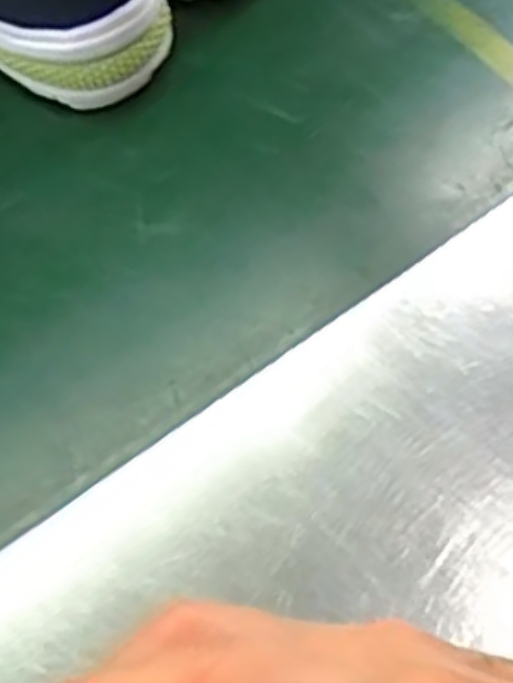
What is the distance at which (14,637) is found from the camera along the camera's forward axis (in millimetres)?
320

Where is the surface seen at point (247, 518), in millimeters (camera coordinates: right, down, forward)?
(-3, 59, 334)

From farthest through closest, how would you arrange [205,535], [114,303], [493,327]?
1. [114,303]
2. [493,327]
3. [205,535]

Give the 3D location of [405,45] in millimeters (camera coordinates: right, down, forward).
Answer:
(73, -146, 475)

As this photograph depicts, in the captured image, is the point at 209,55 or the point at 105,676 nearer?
the point at 105,676

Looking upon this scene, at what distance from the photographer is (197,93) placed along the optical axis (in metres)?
0.463

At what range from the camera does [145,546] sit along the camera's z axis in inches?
13.07

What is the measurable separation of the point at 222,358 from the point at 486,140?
0.163 m

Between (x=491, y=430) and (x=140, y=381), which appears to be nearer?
(x=491, y=430)

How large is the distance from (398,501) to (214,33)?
26.1 centimetres

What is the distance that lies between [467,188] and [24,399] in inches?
8.28

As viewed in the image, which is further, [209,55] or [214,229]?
[209,55]

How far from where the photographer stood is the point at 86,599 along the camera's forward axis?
32.5cm

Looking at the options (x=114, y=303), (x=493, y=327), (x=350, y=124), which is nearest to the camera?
(x=493, y=327)

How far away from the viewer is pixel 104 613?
0.322 metres

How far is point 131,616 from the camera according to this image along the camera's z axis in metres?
0.321

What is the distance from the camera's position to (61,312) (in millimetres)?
408

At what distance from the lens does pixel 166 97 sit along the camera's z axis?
1.515 ft

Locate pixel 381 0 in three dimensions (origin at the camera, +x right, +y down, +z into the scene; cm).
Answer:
(6.3, -17.3, 48.7)

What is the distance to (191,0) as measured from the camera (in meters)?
0.483

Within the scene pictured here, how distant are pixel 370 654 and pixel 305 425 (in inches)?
5.49

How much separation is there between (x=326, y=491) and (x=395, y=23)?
25.8cm
